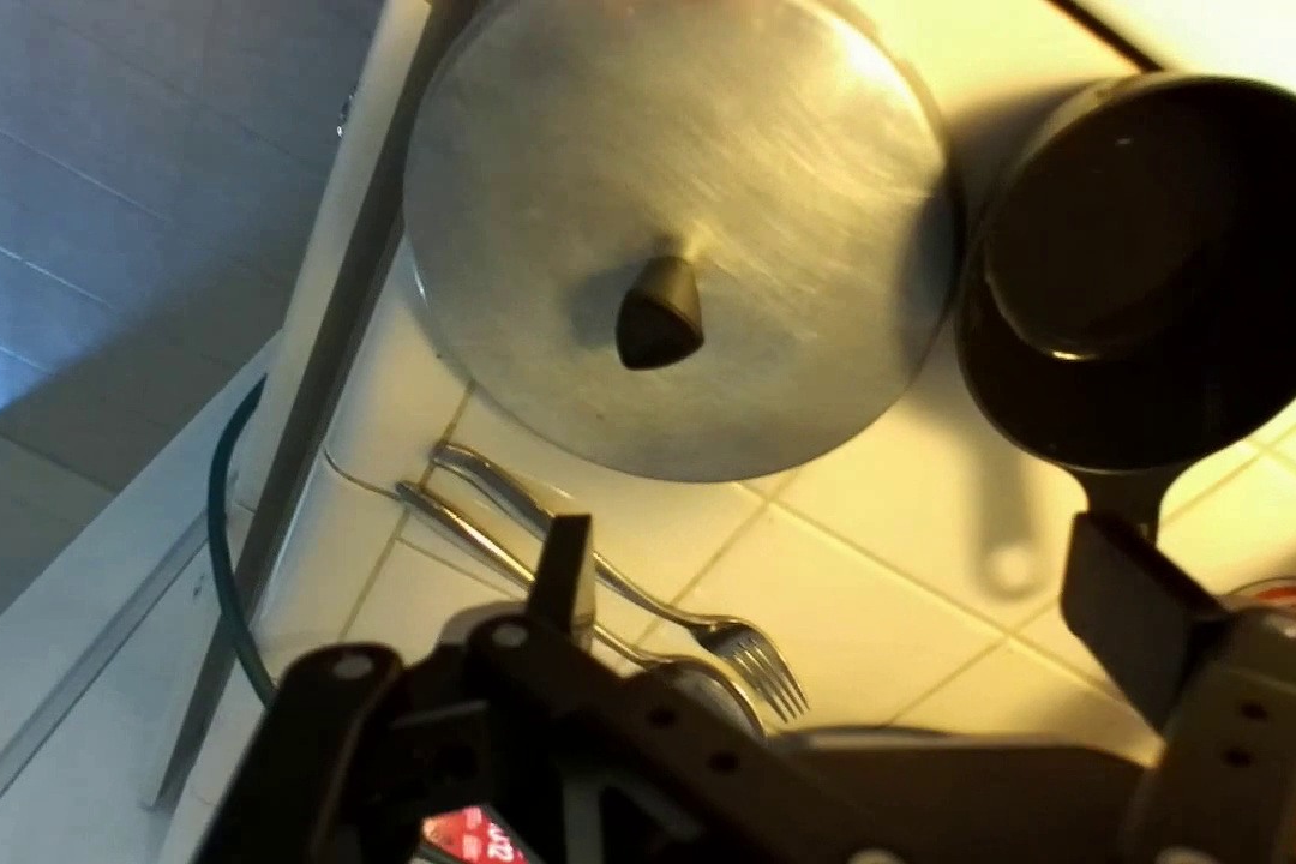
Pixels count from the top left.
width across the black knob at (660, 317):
2.0 centimeters.
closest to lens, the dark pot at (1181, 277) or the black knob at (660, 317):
The black knob.
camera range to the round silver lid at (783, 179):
22.2 centimeters.
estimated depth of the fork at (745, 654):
36.4 centimeters.
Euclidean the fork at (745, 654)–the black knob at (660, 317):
19.7 centimeters.
